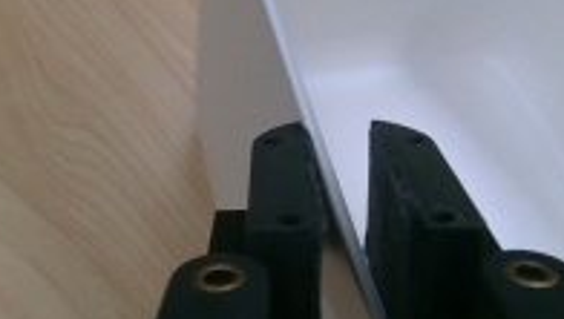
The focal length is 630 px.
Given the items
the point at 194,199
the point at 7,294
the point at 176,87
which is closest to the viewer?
the point at 7,294

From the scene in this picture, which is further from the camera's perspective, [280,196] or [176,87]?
[176,87]

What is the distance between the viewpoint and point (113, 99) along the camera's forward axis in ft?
0.89

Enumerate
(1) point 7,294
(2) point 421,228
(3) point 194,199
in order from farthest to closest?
(3) point 194,199, (1) point 7,294, (2) point 421,228

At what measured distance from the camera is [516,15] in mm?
275

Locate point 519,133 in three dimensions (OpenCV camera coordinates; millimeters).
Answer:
(106, -12, 279)

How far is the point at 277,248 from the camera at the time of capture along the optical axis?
0.243ft

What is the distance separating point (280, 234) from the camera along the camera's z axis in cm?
7.4

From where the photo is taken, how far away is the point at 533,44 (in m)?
0.28

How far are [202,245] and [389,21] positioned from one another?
12.8 cm

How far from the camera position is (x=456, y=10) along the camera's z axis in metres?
0.28

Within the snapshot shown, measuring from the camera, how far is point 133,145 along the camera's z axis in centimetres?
26.1

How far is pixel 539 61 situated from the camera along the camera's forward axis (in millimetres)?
278

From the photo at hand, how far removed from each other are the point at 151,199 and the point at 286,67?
156 mm

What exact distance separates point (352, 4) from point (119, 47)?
0.351 ft

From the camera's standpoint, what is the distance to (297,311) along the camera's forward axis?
0.251 feet

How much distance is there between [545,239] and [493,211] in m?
0.02

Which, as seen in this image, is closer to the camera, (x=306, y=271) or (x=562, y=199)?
(x=306, y=271)

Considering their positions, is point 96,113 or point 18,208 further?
point 96,113

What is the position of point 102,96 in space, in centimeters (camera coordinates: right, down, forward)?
(-7.7, -2.7, 26.9)

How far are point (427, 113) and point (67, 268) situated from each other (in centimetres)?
16.6

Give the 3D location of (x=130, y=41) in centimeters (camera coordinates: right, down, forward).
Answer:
(-6.9, -5.4, 28.6)

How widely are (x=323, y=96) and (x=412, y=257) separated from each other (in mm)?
211
